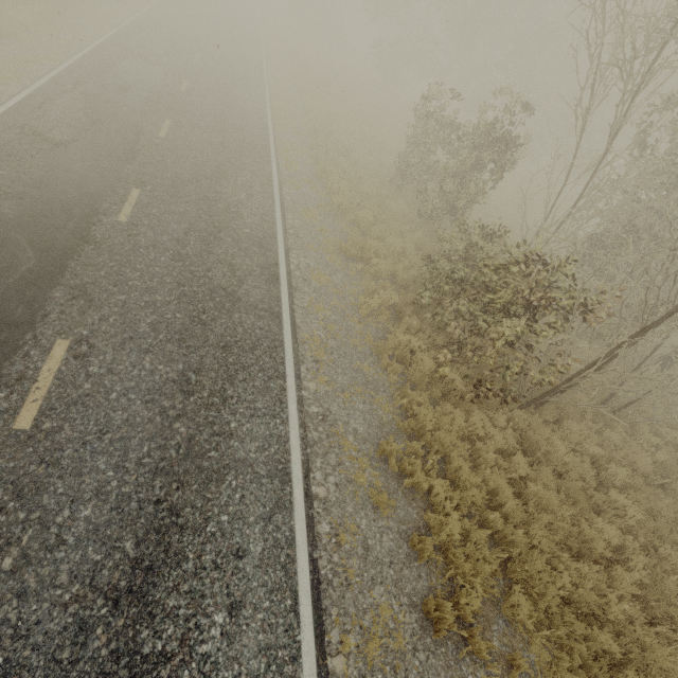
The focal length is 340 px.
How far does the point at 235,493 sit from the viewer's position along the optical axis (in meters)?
4.79

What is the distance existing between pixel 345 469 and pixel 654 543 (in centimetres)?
688

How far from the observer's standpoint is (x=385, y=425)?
22.1ft

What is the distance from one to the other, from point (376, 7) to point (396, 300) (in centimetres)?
3048

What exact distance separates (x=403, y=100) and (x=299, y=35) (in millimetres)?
13002

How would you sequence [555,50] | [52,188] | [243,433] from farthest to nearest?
[555,50] → [52,188] → [243,433]

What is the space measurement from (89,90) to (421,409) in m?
14.5

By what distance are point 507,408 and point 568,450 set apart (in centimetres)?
155

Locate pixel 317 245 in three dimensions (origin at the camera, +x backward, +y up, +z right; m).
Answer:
(-10.24, 2.83, -0.66)

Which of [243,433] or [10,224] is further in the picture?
[10,224]

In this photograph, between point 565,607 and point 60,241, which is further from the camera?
point 60,241

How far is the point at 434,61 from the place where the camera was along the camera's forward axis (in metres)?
29.3

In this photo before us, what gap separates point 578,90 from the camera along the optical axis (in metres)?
25.5

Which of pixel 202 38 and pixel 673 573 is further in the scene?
pixel 202 38

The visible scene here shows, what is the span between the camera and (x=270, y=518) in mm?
4754

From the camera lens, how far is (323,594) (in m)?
4.51

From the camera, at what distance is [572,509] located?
6.34m

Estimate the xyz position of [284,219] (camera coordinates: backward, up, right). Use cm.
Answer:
(-1040, 366, -167)

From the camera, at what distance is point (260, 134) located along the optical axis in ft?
45.9

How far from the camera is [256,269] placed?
26.9ft

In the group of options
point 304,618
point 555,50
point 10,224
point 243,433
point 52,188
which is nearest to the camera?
point 304,618
